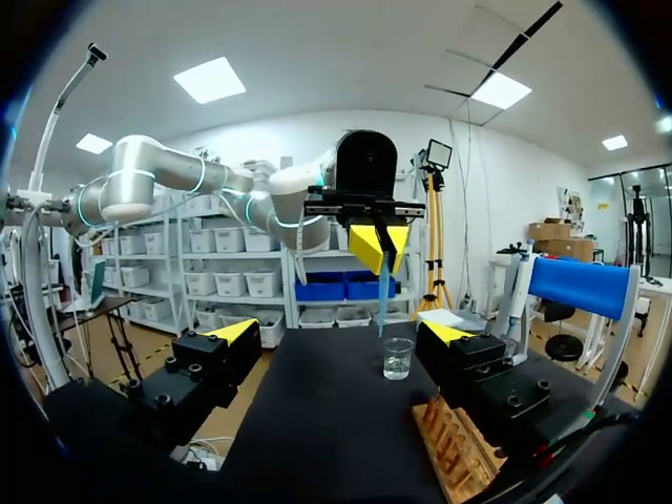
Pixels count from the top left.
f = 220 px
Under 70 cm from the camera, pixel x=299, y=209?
yep
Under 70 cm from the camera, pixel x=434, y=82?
nope
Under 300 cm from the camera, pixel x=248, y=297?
yep
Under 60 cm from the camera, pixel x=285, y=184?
yep
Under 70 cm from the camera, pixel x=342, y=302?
nope
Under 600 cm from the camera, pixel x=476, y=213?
yep
